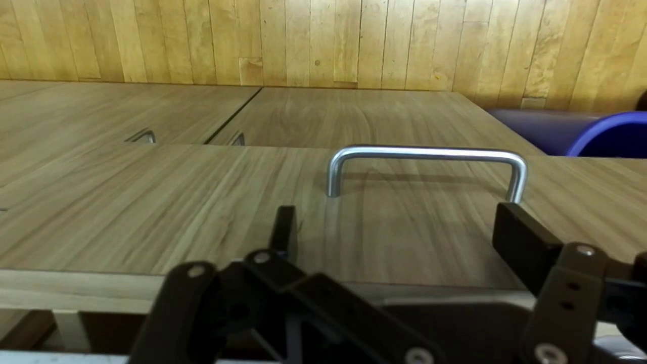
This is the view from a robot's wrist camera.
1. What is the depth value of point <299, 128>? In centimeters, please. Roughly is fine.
approximately 54 cm
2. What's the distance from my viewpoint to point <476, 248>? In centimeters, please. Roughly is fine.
approximately 16 cm
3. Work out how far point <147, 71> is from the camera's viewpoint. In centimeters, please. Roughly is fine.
approximately 91 cm
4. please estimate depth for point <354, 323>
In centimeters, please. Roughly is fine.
approximately 8 cm
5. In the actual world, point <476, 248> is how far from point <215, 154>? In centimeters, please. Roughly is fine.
approximately 18 cm
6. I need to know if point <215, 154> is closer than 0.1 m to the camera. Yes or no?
no
